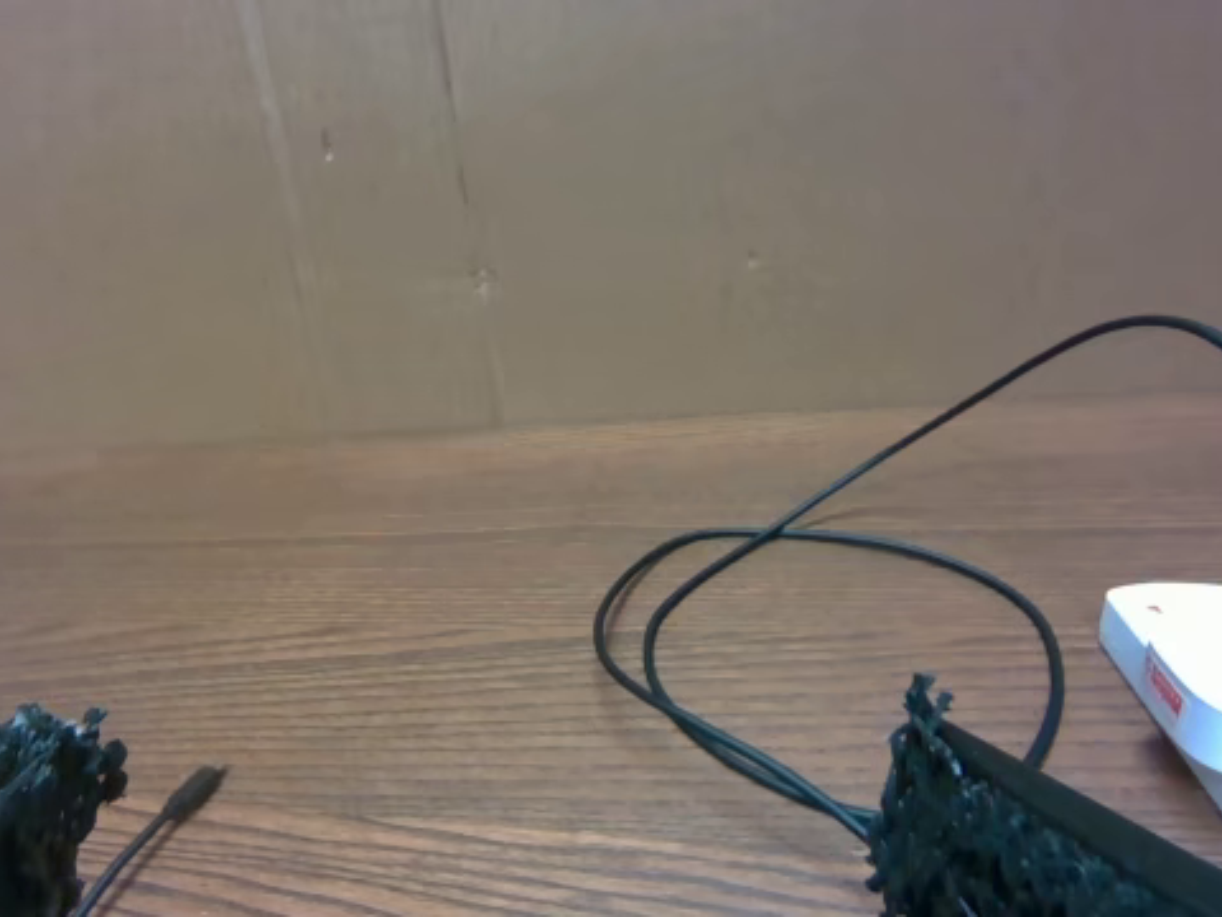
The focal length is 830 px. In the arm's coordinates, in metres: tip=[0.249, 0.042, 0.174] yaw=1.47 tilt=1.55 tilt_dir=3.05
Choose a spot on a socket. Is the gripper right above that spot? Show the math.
Socket: at (1218, 676)
Spot straight below the gripper: below the image
Gap right in the image ~ 0.211 m
Gap up in the image ~ 0.137 m
Image right, in the arm's axes = (cos(yaw), sin(yaw)) = (cos(1.47), sin(1.47)) = (0.101, 0.995)
Image up, in the arm's axes = (-sin(yaw), cos(yaw)) = (-0.995, 0.101)
Move = gap right * image right + gap up * image up = 0.211 * (0.101, 0.995) + 0.137 * (-0.995, 0.101) = (-0.115, 0.224) m
Target = tip + move = (0.249, 0.042) + (-0.115, 0.224) = (0.134, 0.266) m
Distance to move = sqrt((-0.115)**2 + 0.224**2) = 0.252 m
Lined up (within 0.02 m)? 0.252 >= 0.02, so no
